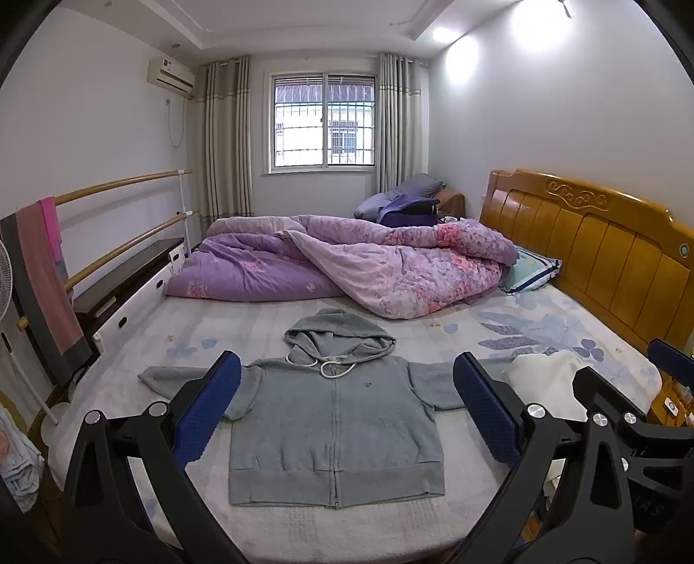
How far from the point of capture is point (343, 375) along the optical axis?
0.68m

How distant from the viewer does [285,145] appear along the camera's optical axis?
3193 millimetres

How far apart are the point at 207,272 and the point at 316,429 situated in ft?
2.85

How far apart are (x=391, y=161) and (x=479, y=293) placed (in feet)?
8.48

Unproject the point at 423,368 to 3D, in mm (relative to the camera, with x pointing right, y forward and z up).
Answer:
(222, 709, -253)

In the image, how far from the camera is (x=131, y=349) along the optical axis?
0.67 meters

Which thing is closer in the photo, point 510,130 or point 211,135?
point 510,130

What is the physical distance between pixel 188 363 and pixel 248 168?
299.3 cm

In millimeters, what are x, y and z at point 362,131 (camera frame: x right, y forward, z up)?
(226, 3178, 1999)

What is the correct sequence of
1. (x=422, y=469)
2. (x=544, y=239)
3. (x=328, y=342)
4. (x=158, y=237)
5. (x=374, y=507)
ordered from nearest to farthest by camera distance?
(x=374, y=507) → (x=422, y=469) → (x=328, y=342) → (x=544, y=239) → (x=158, y=237)

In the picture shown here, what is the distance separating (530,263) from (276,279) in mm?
1275

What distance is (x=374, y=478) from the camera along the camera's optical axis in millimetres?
387

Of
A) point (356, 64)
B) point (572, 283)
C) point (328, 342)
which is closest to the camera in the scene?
point (328, 342)

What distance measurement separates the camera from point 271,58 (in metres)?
2.48

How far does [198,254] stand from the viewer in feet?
3.95

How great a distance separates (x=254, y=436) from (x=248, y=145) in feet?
10.95

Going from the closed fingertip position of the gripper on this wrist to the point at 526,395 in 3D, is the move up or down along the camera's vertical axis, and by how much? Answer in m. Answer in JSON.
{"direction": "down", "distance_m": 0.195}

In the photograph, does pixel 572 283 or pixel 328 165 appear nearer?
pixel 572 283

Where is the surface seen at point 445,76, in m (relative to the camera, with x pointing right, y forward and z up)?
(1.179, 2.300, 2.407)

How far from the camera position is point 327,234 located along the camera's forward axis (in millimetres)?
1505

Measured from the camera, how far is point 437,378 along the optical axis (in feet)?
2.19

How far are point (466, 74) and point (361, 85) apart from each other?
59.74 inches

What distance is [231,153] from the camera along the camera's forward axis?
2.90 meters

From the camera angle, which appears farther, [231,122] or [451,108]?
[231,122]

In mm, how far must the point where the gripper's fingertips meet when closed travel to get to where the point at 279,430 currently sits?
499

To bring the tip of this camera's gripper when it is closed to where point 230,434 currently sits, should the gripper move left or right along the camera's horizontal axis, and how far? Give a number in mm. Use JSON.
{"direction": "left", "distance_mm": 261}

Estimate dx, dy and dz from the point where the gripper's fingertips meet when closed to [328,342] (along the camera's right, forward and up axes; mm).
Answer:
(-52, 674, -158)
